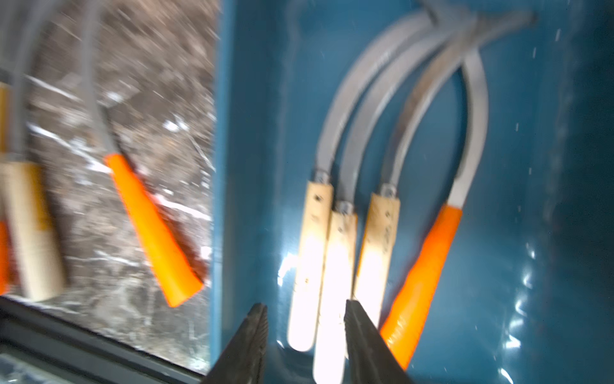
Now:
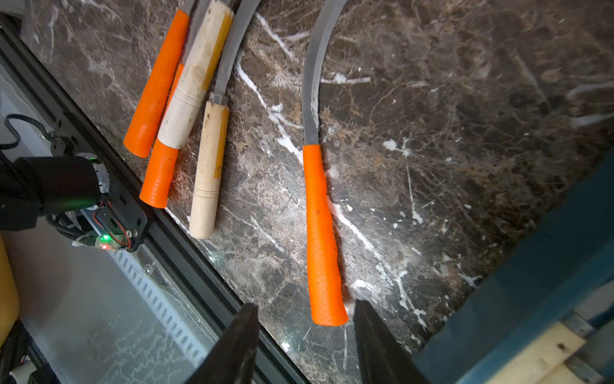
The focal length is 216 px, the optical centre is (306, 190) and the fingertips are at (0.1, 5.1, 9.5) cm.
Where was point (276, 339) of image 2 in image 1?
[166, 357]
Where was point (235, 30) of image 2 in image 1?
[13, 97]
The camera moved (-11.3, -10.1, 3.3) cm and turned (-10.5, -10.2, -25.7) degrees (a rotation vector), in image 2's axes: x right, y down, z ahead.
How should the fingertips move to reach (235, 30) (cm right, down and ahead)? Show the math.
In image 1: (13, 97)
Lens distortion: small
Without the rotation = (13, 97) rotated by (10.5, 10.2, 25.7) degrees = (139, -40)
Parallax in x = 139 - 235 = -96 px
Pixels from centre = 139 - 306 = -167 px
Depth = (focal length · move right - pixels from centre · move ahead) / parallax = (216 · (-11.3) - (-167) · 3.3) / (-96) = (-2440.8 - (-551.1)) / (-96) = -1889.7 / (-96) = 19.7 cm
Right of the camera ≈ -6.5 cm
Down from the camera ≈ -13.7 cm
From the fingertips = (right, down, depth) - fingertips = (-6.5, -13.7, 19.7) - (0.1, 5.1, 9.5) = (-6.6, -18.8, 10.2) cm
Would closing now pinch that exact spot? no
